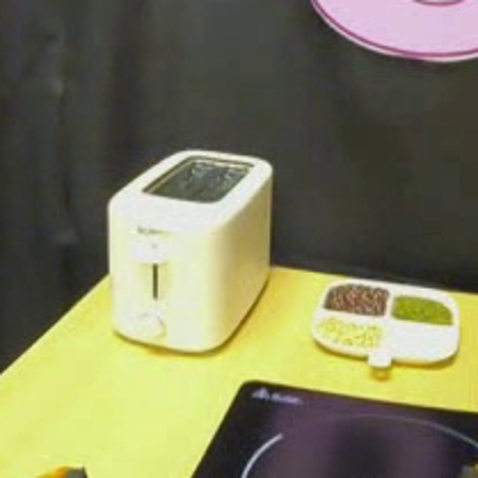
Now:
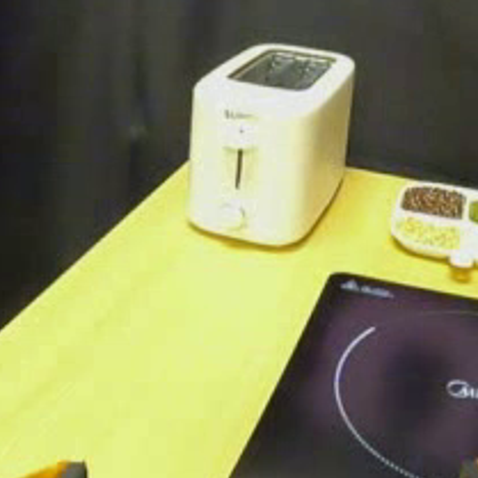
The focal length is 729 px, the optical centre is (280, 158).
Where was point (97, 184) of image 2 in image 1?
[31, 289]
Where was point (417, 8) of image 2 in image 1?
[334, 106]
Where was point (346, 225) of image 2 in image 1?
[268, 328]
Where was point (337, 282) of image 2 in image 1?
[248, 391]
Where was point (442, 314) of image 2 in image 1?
[351, 418]
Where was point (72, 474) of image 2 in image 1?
on the gripper
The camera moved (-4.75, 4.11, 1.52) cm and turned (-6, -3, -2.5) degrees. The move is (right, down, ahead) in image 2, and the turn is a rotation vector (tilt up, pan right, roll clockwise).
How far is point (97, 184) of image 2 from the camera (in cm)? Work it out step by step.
In image 1: (31, 289)
Lens distortion: too large to triangulate
Estimated depth ~ 92.4 cm
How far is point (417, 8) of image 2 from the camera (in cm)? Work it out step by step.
In image 1: (334, 106)
Lens distortion: too large to triangulate
Estimated depth ~ 78.7 cm
